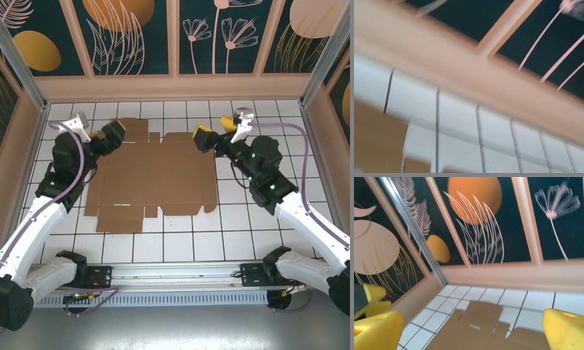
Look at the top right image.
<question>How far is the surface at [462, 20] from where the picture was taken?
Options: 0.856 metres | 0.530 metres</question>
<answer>0.530 metres</answer>
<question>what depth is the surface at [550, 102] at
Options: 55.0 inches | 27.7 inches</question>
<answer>27.7 inches</answer>
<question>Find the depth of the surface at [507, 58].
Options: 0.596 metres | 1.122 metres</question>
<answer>0.596 metres</answer>
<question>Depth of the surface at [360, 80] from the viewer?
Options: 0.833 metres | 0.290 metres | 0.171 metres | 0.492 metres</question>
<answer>0.492 metres</answer>
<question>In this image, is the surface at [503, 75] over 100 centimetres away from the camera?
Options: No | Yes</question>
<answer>No</answer>
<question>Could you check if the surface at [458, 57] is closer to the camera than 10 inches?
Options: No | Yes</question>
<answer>No</answer>
